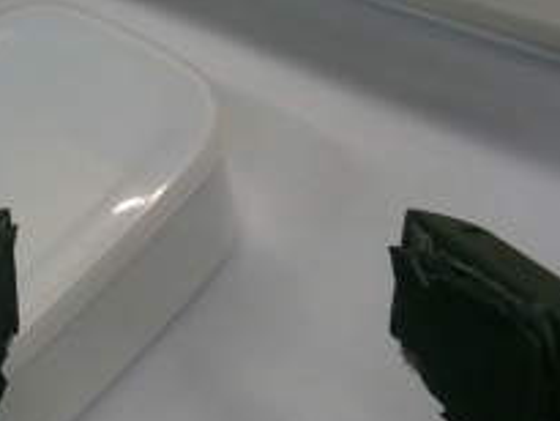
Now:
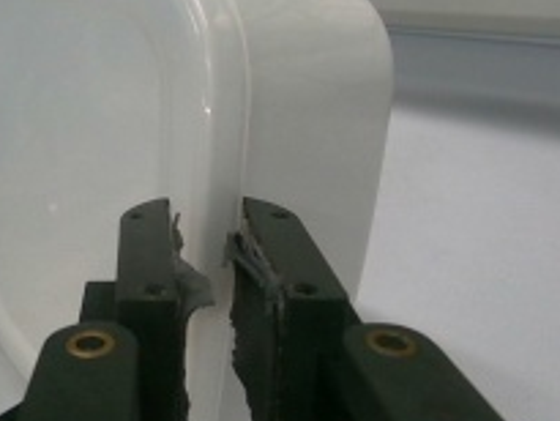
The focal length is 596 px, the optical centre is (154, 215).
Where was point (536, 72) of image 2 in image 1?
[357, 26]
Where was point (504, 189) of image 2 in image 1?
[302, 132]
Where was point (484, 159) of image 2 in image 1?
[294, 101]
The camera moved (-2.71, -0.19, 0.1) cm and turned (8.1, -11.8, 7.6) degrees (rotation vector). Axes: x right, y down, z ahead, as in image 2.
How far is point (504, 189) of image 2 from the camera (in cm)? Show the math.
In image 1: (302, 132)
Lens distortion: small
Without the rotation = (302, 132) rotated by (-8.1, 11.8, -7.6) degrees = (431, 185)
Disparity in x = 431 − 504 = -73 px
Pixels from centre = 431 − 154 = 277 px
Depth = (focal length × move right − pixels from centre × move ahead) / disparity = (596 × (-2.71) − 277 × 0.1) / (-73) = (-1615.16 − 27.7) / (-73) = -1642.86 / (-73) = 22.5 cm
